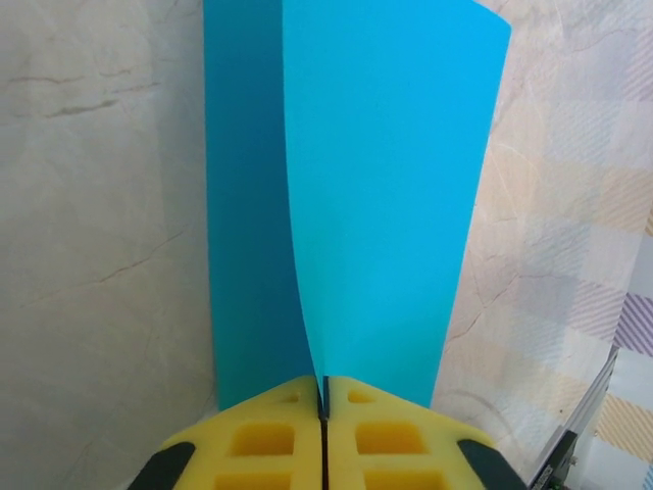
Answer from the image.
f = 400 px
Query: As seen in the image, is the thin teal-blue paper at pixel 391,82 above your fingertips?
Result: yes
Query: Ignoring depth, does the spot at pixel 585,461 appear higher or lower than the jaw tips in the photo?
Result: lower
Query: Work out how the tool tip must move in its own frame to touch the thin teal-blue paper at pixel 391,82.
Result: 1.6 cm right, 6.6 cm up, 3.4 cm forward
